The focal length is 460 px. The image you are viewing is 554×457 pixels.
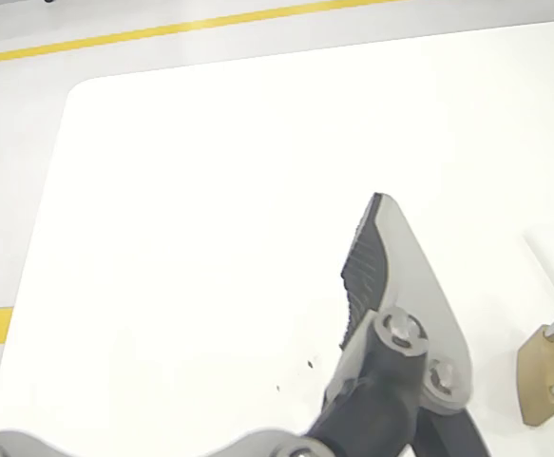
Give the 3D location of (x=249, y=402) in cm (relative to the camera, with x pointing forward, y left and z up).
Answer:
(28.7, 1.7, -10.3)

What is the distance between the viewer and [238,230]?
0.364 meters

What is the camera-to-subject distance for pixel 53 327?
0.302m

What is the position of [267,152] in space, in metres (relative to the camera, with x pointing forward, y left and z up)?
(0.420, 0.008, 0.069)

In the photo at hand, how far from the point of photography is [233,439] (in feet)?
0.896

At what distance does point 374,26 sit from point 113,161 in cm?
182.6

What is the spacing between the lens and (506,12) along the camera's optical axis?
6.569 ft

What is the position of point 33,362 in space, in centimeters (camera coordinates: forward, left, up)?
(28.6, 16.1, -9.3)

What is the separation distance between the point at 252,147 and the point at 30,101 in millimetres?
1605

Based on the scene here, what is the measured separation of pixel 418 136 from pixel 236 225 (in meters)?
0.188

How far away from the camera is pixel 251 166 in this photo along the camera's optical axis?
408 mm

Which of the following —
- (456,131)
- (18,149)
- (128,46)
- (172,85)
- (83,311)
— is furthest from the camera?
(128,46)

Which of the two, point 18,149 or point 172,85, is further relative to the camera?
point 18,149

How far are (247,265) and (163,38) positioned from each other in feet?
6.189

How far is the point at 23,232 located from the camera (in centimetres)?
122.2

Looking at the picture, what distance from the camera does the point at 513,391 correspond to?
0.996 feet

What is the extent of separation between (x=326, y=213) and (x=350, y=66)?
20.8 centimetres

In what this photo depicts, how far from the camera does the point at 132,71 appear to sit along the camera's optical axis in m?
1.774

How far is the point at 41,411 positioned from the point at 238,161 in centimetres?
25.4

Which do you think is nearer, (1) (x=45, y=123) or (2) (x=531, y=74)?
(2) (x=531, y=74)

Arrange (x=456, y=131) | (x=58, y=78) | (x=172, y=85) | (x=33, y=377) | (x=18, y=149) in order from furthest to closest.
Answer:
(x=58, y=78) > (x=18, y=149) > (x=172, y=85) > (x=456, y=131) > (x=33, y=377)

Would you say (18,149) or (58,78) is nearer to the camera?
(18,149)

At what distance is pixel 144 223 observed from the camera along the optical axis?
362mm
